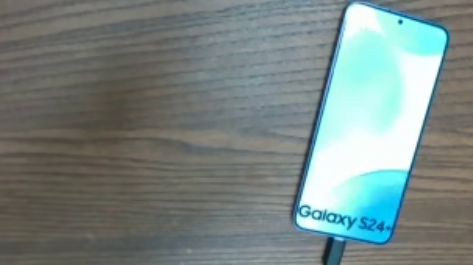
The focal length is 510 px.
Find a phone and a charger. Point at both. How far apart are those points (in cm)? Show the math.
Phone: pixel (372, 120), depth ≈ 34.9 cm
Charger: pixel (331, 253), depth ≈ 36.7 cm
Gap across the image ≈ 9.7 cm
Depth gap = 36.7 − 34.9 = 1.8 cm
Total distance = √(gap across the image² + depth gap²) = √(9.7² + 1.8²) = 9.9 cm
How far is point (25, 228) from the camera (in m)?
0.33
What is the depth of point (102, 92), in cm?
32.3
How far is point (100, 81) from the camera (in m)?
0.32
